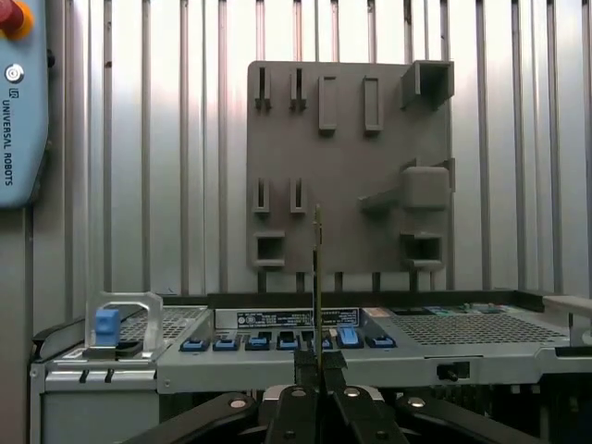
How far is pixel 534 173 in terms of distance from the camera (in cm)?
39.1

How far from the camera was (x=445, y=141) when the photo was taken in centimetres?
38.4

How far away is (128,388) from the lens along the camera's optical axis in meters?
0.206

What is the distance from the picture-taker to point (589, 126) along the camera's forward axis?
1.298 feet

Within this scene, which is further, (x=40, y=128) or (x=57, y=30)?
(x=57, y=30)

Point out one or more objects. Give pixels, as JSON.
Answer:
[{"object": "ram", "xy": [318, 278]}]

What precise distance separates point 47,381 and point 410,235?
30.4cm

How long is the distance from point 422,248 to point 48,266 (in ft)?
1.234

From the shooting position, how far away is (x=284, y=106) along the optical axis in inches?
14.83

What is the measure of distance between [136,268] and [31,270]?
108 millimetres

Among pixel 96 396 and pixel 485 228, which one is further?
pixel 485 228

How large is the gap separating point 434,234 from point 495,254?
0.319ft

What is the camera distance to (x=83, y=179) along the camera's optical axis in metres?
0.373

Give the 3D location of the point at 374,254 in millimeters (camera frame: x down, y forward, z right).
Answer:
(28, 378, 82)

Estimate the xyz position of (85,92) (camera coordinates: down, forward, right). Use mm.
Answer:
(-140, 376, -217)

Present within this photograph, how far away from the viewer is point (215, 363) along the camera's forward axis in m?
0.209

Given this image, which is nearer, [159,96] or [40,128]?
[40,128]

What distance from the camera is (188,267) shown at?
1.230 feet
